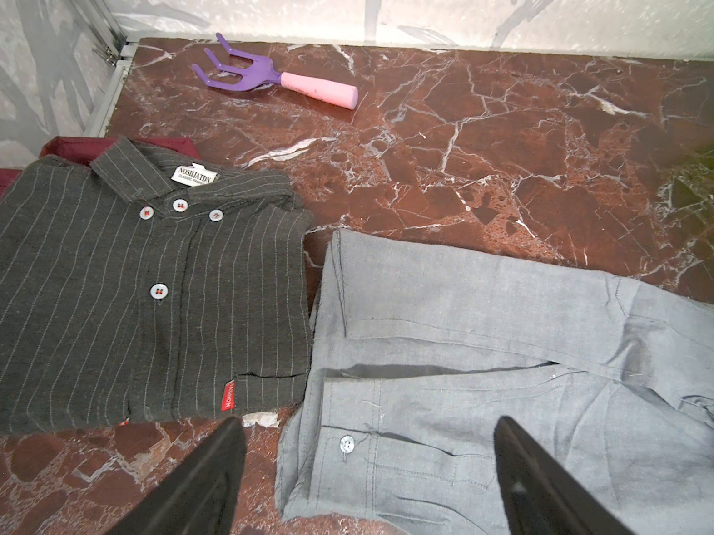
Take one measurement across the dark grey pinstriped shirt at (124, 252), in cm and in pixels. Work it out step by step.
Real size ≈ 24.2 cm
Edge pixels: (124, 138), (124, 423)
Size in the image = 423 - 138 = 285 px
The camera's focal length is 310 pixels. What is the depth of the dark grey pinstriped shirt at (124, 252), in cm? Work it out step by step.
Distance = focal length * real size / size in the image = 310 * 24.2 / 285 = 26.3 cm
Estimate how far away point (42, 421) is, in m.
0.204
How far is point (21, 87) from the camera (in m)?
0.357
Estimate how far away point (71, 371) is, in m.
0.215
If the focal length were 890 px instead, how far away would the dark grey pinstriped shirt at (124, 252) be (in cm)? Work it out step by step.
Distance = focal length * real size / size in the image = 890 * 24.2 / 285 = 75.6 cm
